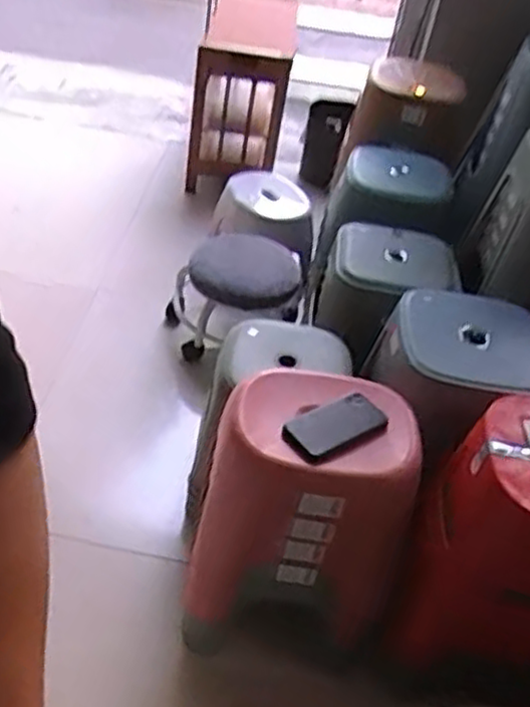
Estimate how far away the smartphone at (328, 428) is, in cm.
106.6
